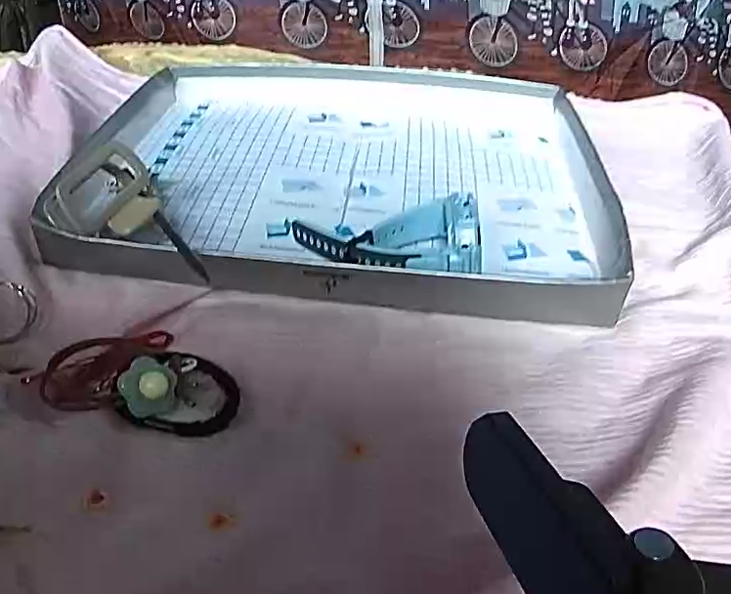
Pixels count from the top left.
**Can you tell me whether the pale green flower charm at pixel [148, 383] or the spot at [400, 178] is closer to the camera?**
the pale green flower charm at pixel [148, 383]

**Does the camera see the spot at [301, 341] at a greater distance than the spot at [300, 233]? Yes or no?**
no

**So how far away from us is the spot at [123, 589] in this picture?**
around 16.3 centimetres

